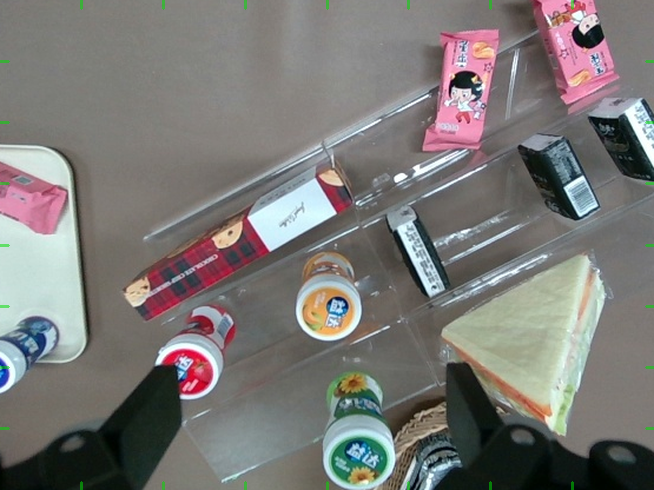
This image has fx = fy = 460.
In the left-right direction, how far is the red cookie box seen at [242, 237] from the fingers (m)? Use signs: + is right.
-0.089

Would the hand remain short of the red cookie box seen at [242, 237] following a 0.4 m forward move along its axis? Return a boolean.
False

